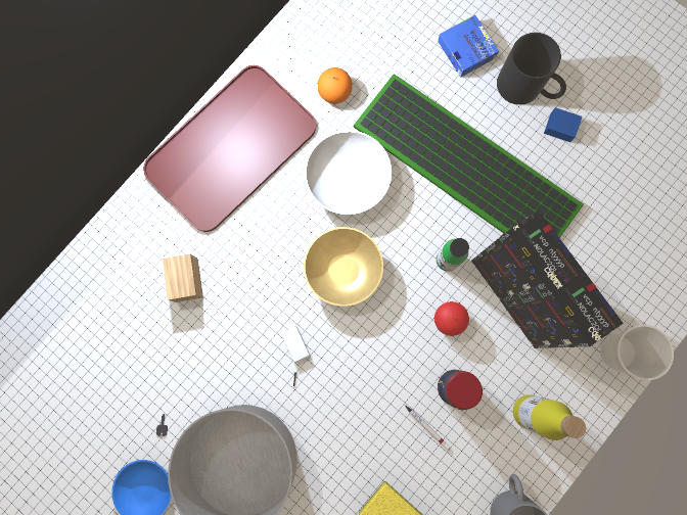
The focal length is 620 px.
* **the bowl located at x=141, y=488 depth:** 42.8in
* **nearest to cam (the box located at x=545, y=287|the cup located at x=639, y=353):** The box
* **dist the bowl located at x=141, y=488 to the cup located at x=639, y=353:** 35.9in
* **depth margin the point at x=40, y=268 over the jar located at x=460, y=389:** 7.3in
